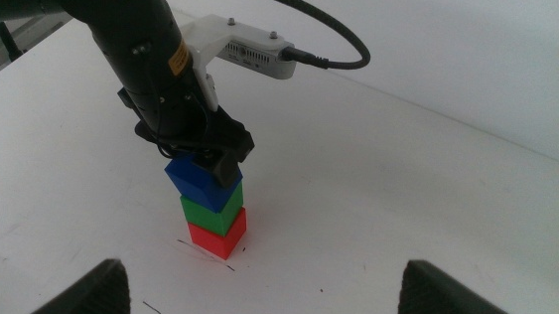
- gripper lateral delta to the green cube located at (213, 221): left: 1.4 in
- the green cube located at (213, 221) forward offset from the jaw tips along the gripper's pointing direction: 13.1 in
